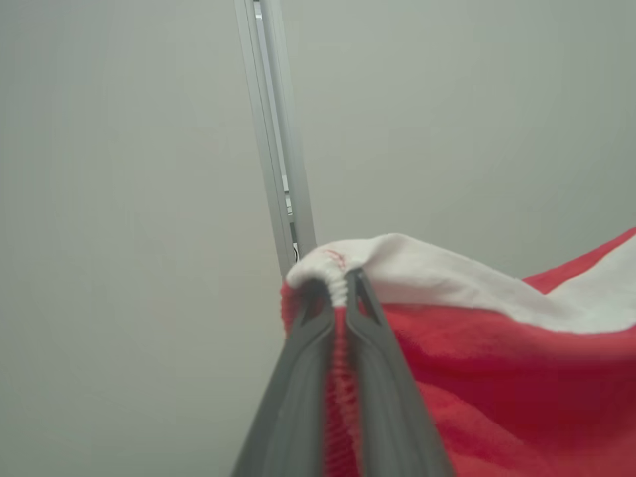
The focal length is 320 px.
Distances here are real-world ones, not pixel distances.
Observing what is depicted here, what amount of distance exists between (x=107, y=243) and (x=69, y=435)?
1.059ft

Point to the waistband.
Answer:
[452, 278]

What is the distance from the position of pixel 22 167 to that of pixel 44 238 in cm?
10.5

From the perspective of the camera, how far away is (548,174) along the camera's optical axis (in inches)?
27.60

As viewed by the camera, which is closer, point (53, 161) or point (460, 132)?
point (53, 161)

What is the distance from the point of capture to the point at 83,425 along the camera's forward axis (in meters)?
0.535

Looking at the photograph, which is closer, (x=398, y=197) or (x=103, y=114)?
(x=103, y=114)

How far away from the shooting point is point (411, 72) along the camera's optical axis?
61.6 centimetres

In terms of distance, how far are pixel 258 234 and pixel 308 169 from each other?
0.481ft

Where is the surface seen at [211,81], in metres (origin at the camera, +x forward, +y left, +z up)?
(0.541, 0.169, 0.249)

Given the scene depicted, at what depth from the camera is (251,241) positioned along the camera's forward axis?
580 millimetres

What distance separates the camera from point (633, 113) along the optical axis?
2.330 ft

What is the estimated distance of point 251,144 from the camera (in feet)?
1.857

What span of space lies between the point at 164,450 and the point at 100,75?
0.617 metres

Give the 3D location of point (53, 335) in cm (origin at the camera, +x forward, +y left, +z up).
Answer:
(51.8, 40.7, -15.0)

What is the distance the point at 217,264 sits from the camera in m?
0.568

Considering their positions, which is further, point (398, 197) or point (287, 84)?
point (398, 197)

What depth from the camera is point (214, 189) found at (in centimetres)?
55.8
